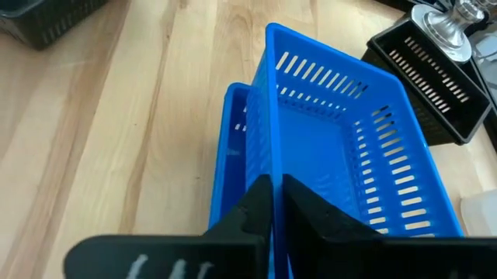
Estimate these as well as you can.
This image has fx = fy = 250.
Question: Suppose the arm on whichever side of the frame is closer handles the black basket at (x=36, y=20). Is that the right-side arm?
Answer: No

Question: Sweeping your eyes across from the left edge, would the black basket at (x=36, y=20) be seen after or before the midpoint?
Answer: Before

Question: Suppose the blue basket at (x=328, y=122) gets flicked horizontally so it crosses the whole picture before leaving. Does it go right or left?
Answer: Left

